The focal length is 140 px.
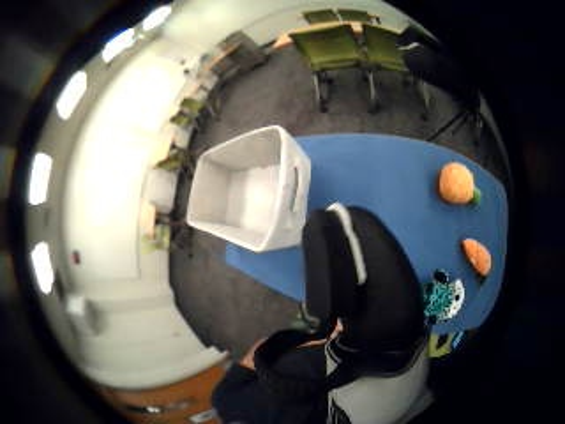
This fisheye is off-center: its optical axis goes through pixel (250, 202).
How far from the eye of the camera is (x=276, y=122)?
58.04 inches

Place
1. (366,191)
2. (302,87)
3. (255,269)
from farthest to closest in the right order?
(302,87)
(255,269)
(366,191)

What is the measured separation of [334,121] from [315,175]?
45.84 inches

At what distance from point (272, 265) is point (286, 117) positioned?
158.9 cm

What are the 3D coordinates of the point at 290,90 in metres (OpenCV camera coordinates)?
(0.512, -1.466, 1.421)

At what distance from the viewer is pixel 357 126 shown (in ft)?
2.927

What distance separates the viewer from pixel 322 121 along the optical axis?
1114mm

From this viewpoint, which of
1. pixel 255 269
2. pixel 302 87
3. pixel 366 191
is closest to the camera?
pixel 366 191

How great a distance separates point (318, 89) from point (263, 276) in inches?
62.86

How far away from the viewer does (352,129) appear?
923 mm

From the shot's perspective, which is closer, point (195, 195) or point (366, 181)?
point (366, 181)

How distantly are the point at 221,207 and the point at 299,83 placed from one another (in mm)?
1926

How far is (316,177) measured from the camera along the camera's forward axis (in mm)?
334

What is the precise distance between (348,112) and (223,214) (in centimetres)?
142.6

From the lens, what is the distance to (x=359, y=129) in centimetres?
88.2

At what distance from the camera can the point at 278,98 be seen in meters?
1.532

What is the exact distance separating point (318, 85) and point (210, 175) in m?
1.415

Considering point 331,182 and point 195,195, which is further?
point 195,195

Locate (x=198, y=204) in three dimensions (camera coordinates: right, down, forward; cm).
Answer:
(-18.7, 0.4, 47.0)

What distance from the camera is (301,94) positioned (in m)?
1.312

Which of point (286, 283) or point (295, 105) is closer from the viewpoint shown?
point (286, 283)

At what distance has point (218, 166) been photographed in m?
0.506

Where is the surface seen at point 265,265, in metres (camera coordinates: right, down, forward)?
(0.044, 0.190, 0.389)
